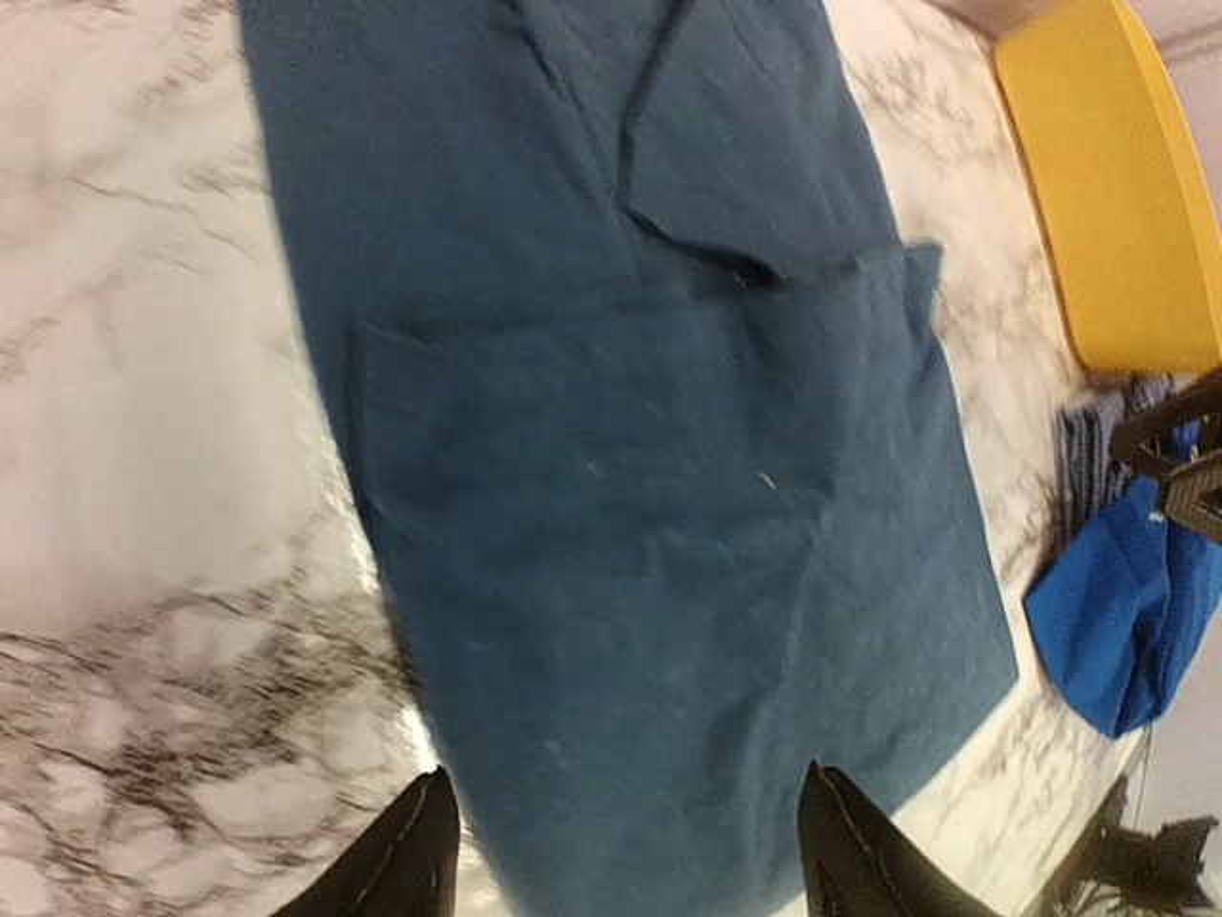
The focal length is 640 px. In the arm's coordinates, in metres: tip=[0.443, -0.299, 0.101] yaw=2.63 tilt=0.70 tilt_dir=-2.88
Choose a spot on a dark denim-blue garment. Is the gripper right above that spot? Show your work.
Dark denim-blue garment: pixel (613, 297)
Where the gripper would land: (468, 680)
Gap right in the picture ≈ 0.050 m
Gap up in the picture ≈ 0.113 m
Picture right, in the arm's axes = (cos(yaw), sin(yaw)) = (cos(2.63), sin(2.63)) = (-0.872, 0.490)
Picture up, in the arm's axes = (-sin(yaw), cos(yaw)) = (-0.490, -0.872)
Move = gap right × picture right + gap up × picture up = 0.050 × (-0.872, 0.490) + 0.113 × (-0.490, -0.872) = (-0.099, -0.074) m
New position = tip + move = (0.443, -0.299) + (-0.099, -0.074) = (0.344, -0.373) m
Distance to move = √((-0.099)² + (-0.074)²) = 0.124 m
Lined up (within 0.02 m)? 0.124 ≥ 0.02, so no
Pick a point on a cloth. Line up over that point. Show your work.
Cloth: pixel (1121, 610)
Where the gripper would land: (468, 680)
Gap right in the picture ≈ 0.399 m
Gap up in the picture ≈ -0.035 m (as if seen from straight overhead; perspective puts the point's pixel above the landing spot)
Picture right, in the arm's axes = (cos(yaw), sin(yaw)) = (cos(2.63), sin(2.63)) = (-0.872, 0.490)
Picture up, in the arm's axes = (-sin(yaw), cos(yaw)) = (-0.490, -0.872)
Move = gap right × picture right + gap up × picture up = 0.399 × (-0.872, 0.490) + (-0.035) × (-0.490, -0.872) = (-0.331, 0.226) m
New position = tip + move = (0.443, -0.299) + (-0.331, 0.226) = (0.112, -0.073) m
Distance to move = √((-0.331)² + 0.226²) = 0.401 m
Already lined up (within 0.02 m)? 0.401 ≥ 0.02, so no
